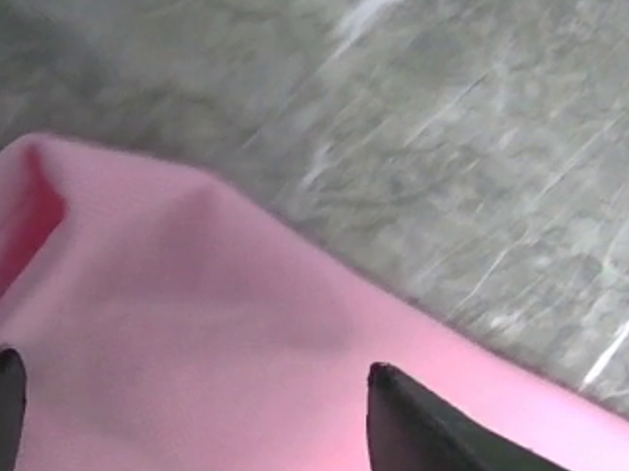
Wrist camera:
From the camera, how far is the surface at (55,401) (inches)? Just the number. 6.0
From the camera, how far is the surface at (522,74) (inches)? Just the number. 7.0
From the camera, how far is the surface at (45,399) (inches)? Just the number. 6.0
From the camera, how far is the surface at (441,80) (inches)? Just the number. 6.6
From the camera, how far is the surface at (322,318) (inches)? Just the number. 7.0
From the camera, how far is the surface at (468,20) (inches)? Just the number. 6.5
